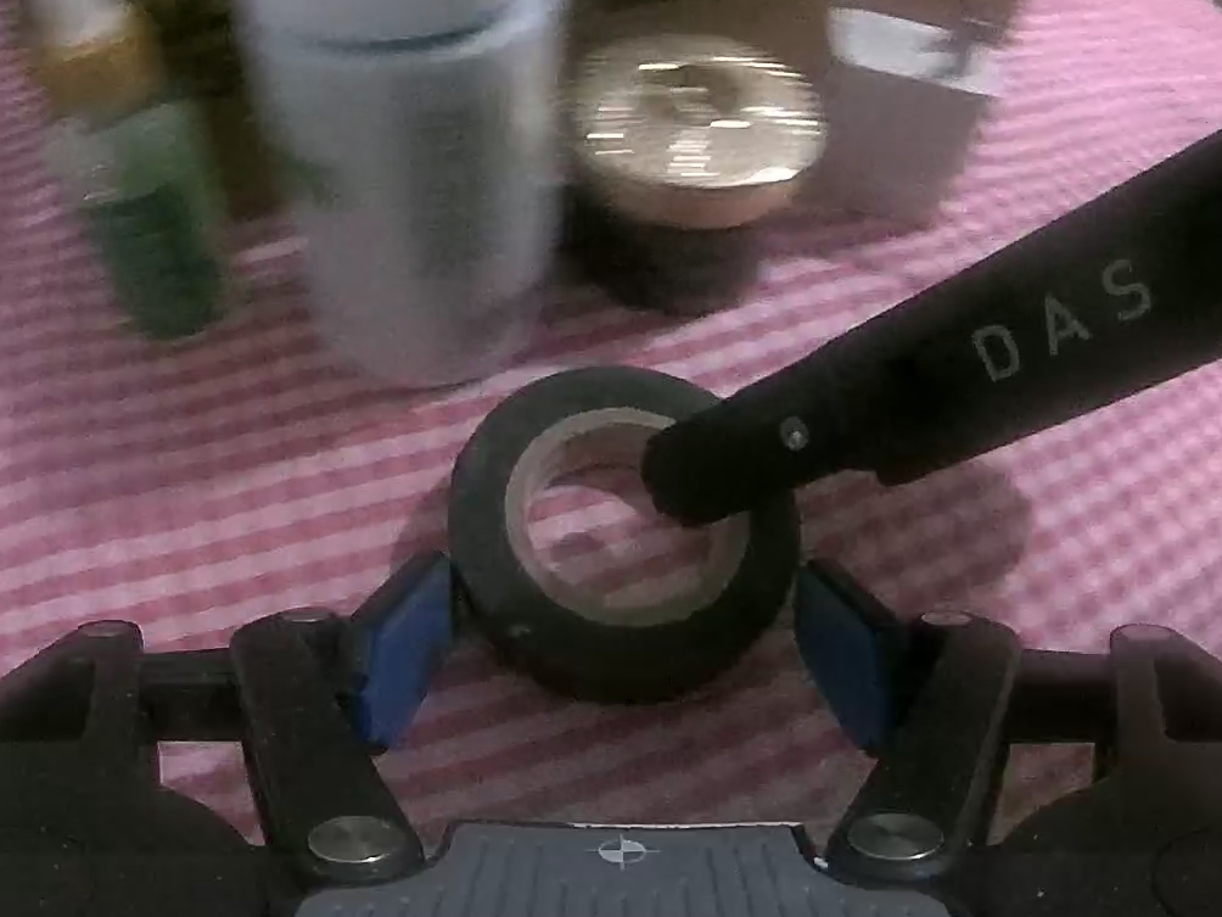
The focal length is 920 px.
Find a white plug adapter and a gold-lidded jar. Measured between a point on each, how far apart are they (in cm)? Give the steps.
White plug adapter: at (904, 119), depth: about 21.0 cm
Gold-lidded jar: at (698, 132), depth: about 18.5 cm
Gap in the image plane: about 5.4 cm
Depth gap = 21.0 - 18.5 = 2.5 cm
Straight-line distance = sqrt(gap in the image plane^2 + depth gap^2) = sqrt(5.4^2 + 2.5^2) = 6.0 cm
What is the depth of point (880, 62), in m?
0.20
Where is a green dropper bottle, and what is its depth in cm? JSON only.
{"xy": [138, 193], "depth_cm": 15.9}
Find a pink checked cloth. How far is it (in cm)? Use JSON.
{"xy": [16, 485], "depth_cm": 16.6}
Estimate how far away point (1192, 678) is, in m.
0.08
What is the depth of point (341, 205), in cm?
15.0
